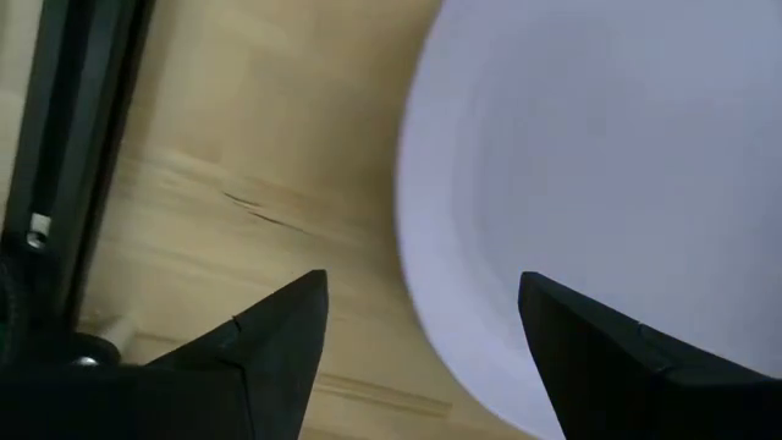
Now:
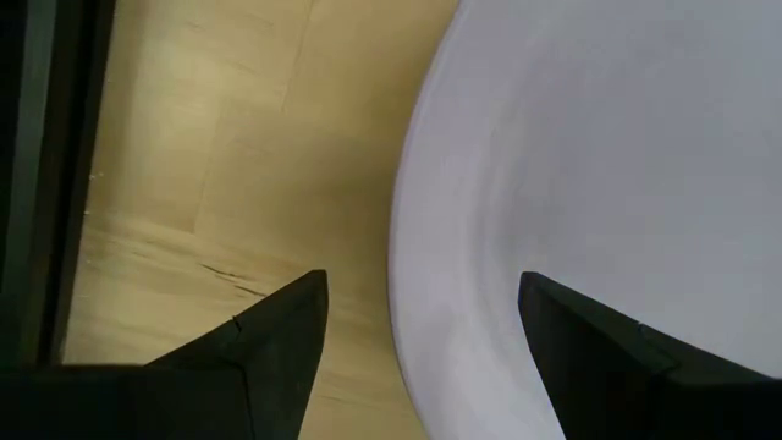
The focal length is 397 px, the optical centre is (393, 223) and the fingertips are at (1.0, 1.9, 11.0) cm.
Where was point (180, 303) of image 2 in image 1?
[199, 227]
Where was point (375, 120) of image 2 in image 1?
[377, 76]
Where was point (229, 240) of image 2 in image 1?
[247, 171]
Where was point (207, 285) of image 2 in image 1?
[224, 211]
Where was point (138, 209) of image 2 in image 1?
[169, 142]
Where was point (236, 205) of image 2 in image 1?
[256, 141]
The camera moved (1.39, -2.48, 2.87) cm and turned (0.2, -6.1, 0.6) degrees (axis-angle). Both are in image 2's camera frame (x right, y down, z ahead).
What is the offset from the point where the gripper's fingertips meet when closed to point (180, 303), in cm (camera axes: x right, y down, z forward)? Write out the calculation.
In image 1: (199, 227)
Lens distortion: small
Corrected for the turn = (199, 227) rotated by (-0.2, 6.1, -0.6) degrees = (249, 230)
Parallax in y = 230 - 303 = -73 px
Pixels from centre = 230 - 223 = 7 px
Depth = (focal length * move down - pixels from centre * move ahead) / parallax = (397 * (-2.48) - 7 * 2.87) / (-73) = (-984.56 - 20.09) / (-73) = -1004.65 / (-73) = 13.8 cm
Right of the camera = (x - centre x) * depth / focal length = (180 - 393) * 13.8 / 397 = -7.4 cm
Down from the camera = (y - centre y) * depth / focal length = (303 - 223) * 13.8 / 397 = 2.8 cm
From the fingertips = (right, down, depth) - fingertips = (-7.4, 2.8, 13.8) - (1.0, 1.9, 11.0) = (-8.4, 0.9, 2.8) cm
Between the fingers? no
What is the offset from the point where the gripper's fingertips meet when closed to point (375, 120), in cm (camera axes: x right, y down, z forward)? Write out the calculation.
In image 1: (377, 76)
Lens distortion: small
Corrected for the turn = (377, 76) rotated by (-0.2, 6.1, -0.6) degrees = (418, 77)
Parallax in x = 418 - 375 = 43 px
Pixels from centre = 418 - 393 = 25 px
Depth = (focal length * move right - pixels from centre * move ahead) / parallax = (397 * 1.39 - 25 * 2.87) / 43 = (551.83 - 71.75) / 43 = 480.08 / 43 = 11.2 cm
Right of the camera = (x - centre x) * depth / focal length = (375 - 393) * 11.2 / 397 = -0.5 cm
Down from the camera = (y - centre y) * depth / focal length = (120 - 223) * 11.2 / 397 = -2.9 cm
From the fingertips = (right, down, depth) - fingertips = (-0.5, -2.9, 11.2) - (1.0, 1.9, 11.0) = (-1.5, -4.8, 0.2) cm
Between the fingers? no
